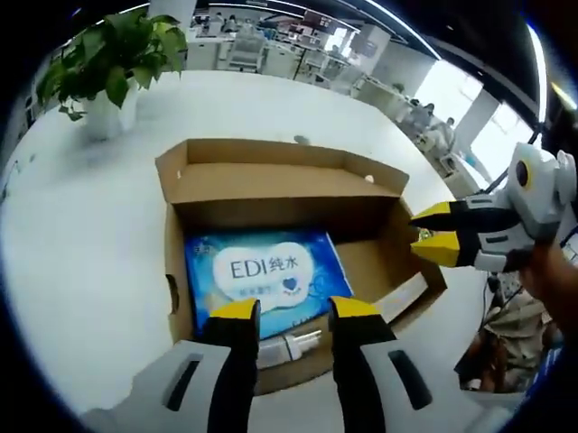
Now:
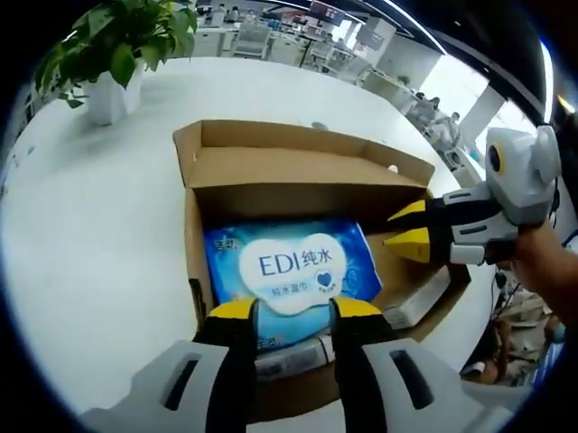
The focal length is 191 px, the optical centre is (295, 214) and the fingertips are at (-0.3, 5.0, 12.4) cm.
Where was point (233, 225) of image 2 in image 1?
[209, 234]
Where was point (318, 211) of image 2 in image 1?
[288, 222]
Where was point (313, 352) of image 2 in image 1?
[277, 349]
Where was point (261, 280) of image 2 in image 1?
[231, 282]
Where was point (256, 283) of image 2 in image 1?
[226, 285]
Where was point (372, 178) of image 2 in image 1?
[347, 189]
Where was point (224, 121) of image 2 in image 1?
[208, 139]
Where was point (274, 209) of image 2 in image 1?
[243, 221]
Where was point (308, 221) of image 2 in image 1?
[277, 231]
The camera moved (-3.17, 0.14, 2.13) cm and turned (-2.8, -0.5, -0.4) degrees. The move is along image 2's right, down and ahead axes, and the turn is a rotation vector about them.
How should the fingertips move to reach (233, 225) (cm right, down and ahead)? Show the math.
Match in image 1: (209, 234)
Lens distortion: too large to triangulate
Estimated depth ≈ 16.2 cm
Right of the camera ≈ -5.5 cm
Down from the camera ≈ 1.0 cm
Offset = (right, down, depth) - fingertips = (-5.5, 1.0, 16.2) - (-0.3, 5.0, 12.4) = (-5.2, -4.0, 3.8) cm
Would closing now pinch that exact spot? no
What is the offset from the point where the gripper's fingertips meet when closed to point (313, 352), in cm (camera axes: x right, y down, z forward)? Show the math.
Match in image 1: (277, 349)
Lens distortion: too large to triangulate
Estimated depth ≈ 13.0 cm
Right of the camera ≈ 1.5 cm
Down from the camera ≈ 11.6 cm
Offset = (right, down, depth) - fingertips = (1.5, 11.6, 13.0) - (-0.3, 5.0, 12.4) = (1.8, 6.6, 0.6) cm
Would closing now pinch that exact spot? no
